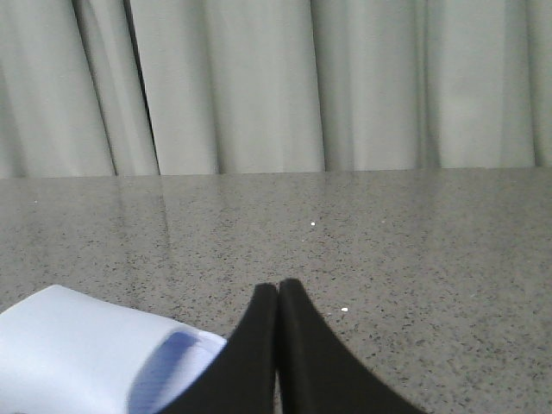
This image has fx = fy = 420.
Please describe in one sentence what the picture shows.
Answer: The picture shows dark gripper fingers over a speckled grey surface, with a curved white object bearing a bluish area at the lower left and pale vertical folds resembling a curtain in the background.
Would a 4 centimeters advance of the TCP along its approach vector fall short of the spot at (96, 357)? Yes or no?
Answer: Yes
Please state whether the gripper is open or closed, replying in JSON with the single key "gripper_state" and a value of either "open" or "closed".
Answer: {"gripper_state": "closed"}
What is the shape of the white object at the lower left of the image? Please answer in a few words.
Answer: Curved, with rounded edges
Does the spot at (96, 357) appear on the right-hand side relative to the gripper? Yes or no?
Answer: No
